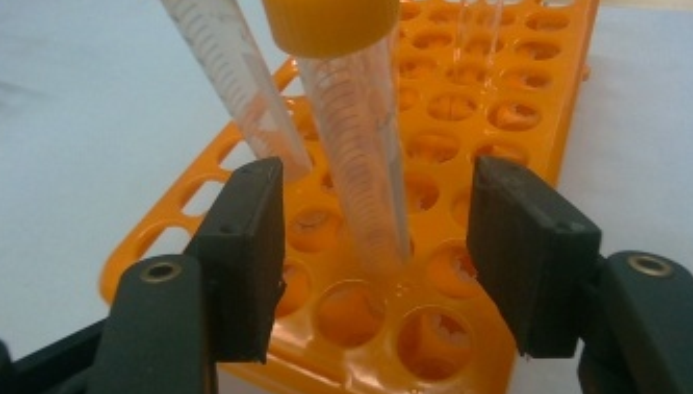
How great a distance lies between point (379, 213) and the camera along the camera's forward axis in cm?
10.9

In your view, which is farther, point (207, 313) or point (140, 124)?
point (140, 124)

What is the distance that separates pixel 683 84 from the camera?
23.1 cm

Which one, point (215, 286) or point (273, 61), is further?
point (273, 61)

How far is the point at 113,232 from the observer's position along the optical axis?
0.222 meters

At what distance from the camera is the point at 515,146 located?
150mm

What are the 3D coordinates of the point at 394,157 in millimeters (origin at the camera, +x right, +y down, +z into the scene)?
(10, -8, 97)

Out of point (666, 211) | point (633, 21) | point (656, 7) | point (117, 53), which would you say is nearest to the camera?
point (666, 211)

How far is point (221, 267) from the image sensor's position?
0.076 m

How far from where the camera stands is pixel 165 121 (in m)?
0.281

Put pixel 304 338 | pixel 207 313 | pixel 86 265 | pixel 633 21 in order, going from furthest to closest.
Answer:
pixel 633 21 > pixel 86 265 > pixel 304 338 > pixel 207 313

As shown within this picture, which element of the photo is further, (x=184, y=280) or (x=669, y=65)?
(x=669, y=65)

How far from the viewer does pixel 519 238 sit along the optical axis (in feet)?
0.258

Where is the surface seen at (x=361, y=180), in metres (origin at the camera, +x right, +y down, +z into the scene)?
(0.003, -0.004, 0.099)

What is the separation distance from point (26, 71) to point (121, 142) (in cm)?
16.5

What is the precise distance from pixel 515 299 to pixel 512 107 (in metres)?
0.103

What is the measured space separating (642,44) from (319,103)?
0.257 m

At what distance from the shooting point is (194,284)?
69mm

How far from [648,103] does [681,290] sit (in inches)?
7.94

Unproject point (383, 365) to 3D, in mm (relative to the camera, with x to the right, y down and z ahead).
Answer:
(9, 40, 108)

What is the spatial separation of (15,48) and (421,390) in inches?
18.18

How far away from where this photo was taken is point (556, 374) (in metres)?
0.147

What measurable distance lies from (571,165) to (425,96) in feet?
0.270
